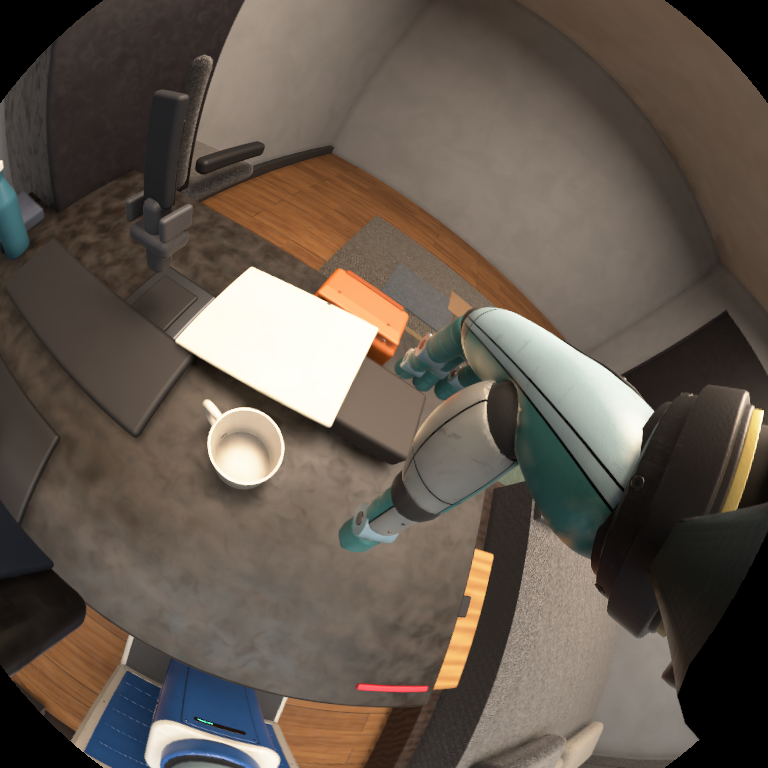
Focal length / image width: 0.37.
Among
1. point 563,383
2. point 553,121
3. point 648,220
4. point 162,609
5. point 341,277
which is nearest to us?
point 563,383

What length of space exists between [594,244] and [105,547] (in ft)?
13.292

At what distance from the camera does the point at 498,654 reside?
2.152ft

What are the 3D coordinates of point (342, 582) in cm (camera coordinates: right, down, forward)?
(-5.9, 28.1, 33.6)

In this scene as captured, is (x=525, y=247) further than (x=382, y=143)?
Yes

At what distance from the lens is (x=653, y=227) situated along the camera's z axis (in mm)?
1900

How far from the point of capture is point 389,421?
1.402 ft

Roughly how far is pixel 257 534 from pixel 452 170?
3.429 m

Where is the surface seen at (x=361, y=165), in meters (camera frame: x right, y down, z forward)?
(-0.263, -2.554, 2.670)

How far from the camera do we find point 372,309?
1.736 ft

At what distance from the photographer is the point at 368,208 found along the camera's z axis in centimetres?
229.1

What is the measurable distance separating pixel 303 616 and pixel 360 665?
12.8 cm

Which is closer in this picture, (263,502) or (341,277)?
(263,502)

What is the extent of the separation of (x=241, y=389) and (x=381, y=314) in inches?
11.41

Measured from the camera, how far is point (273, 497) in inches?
13.67

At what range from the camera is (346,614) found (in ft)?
1.031

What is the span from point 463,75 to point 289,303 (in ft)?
10.658

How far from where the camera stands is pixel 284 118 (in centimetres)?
146.1

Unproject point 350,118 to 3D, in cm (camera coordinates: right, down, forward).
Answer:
(-37.4, -296.5, 221.4)

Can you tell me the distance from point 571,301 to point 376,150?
10.036 ft

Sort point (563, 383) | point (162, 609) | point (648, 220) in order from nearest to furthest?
point (563, 383), point (162, 609), point (648, 220)

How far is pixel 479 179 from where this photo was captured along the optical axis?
244.0cm

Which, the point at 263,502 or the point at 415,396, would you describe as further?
the point at 415,396
